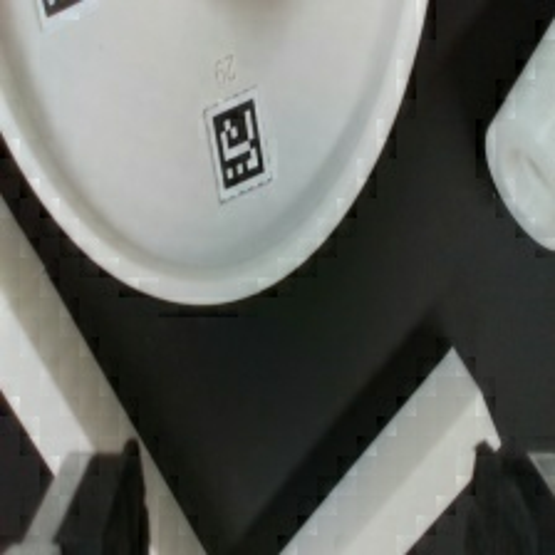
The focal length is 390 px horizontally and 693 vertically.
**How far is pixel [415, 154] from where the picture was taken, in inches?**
That's 7.6 inches.

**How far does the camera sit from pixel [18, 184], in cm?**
Its depth is about 18.8 centimetres.

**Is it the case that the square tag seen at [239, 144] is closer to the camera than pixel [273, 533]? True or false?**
True.

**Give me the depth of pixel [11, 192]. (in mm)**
189 millimetres or so.

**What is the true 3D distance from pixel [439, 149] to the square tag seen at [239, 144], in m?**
I get 0.098 metres.

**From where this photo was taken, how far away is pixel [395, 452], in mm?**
Around 197 millimetres.

